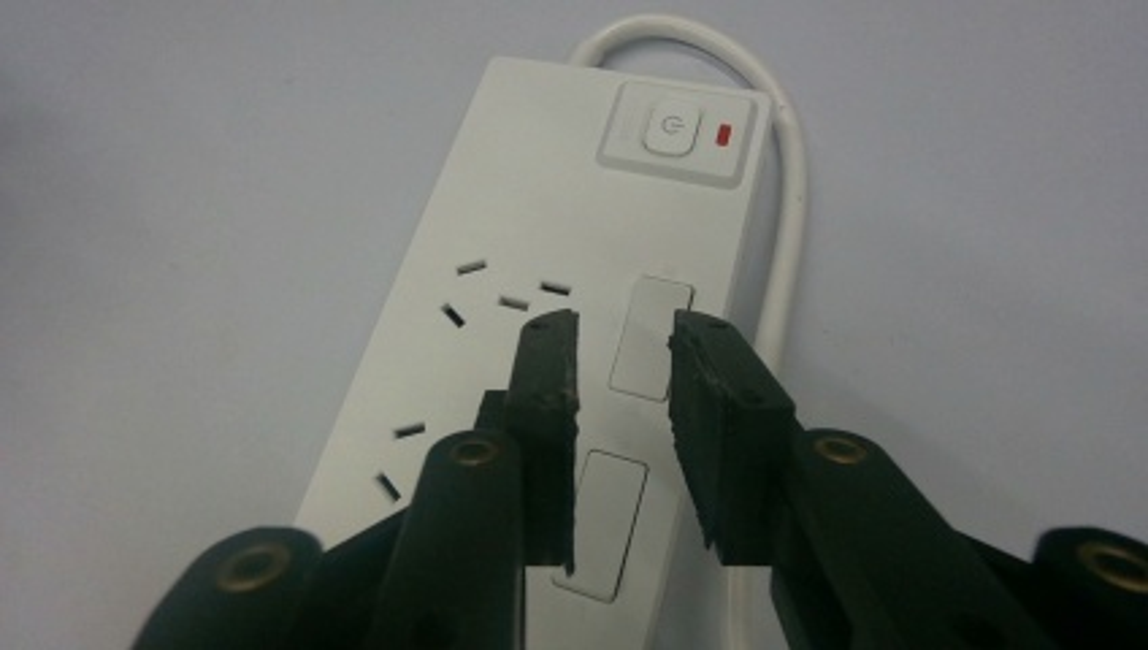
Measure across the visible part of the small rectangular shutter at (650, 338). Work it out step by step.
True size ≈ 2.8 cm
Endpoints: (636, 393), (666, 280)
Size in pixels = √((666 - 636)² + (393 - 280)²) = 117 px
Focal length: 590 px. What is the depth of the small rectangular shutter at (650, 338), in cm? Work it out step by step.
Distance from the camera = focal length × true size / size in pixels = 590 × 2.8 / 117 = 14.1 cm
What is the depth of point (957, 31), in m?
0.182
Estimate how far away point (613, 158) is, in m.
0.157
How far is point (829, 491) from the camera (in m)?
0.063
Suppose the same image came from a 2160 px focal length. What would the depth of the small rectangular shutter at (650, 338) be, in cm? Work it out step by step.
Distance from the camera = focal length × true size / size in pixels = 2160 × 2.8 / 117 = 51.7 cm
